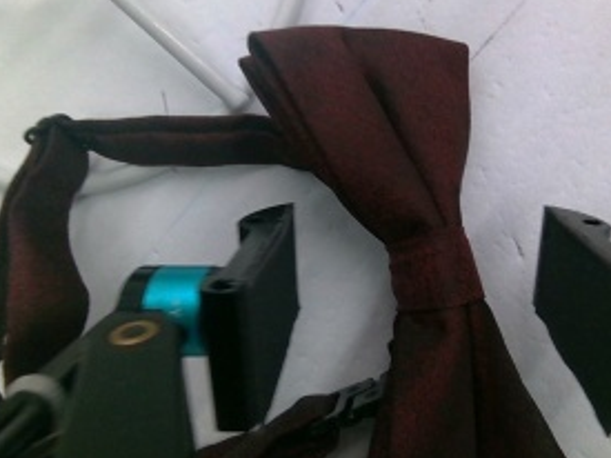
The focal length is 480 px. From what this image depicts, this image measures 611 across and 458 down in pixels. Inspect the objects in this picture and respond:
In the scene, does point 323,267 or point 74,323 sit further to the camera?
point 323,267

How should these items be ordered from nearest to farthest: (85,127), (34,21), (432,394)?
(432,394) → (85,127) → (34,21)

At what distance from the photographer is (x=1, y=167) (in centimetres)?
14.9

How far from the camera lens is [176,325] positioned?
6.9 centimetres

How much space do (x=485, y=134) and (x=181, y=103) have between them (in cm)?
8.5

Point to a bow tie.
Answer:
(401,207)

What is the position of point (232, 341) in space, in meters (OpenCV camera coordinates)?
(-0.010, 0.016, 0.071)

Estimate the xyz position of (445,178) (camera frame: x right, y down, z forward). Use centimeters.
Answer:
(3.0, -1.1, 10.1)

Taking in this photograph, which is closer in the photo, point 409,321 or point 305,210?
point 409,321

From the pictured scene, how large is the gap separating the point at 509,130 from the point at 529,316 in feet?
0.159

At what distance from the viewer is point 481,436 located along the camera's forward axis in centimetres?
9.5

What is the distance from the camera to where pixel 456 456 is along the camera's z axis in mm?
89

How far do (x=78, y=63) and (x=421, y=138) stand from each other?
0.351ft

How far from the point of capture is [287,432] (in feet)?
0.327

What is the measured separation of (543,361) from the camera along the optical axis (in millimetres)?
112

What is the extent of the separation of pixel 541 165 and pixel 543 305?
0.141 ft

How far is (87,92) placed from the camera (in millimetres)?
148

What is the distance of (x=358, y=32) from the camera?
4.20 inches
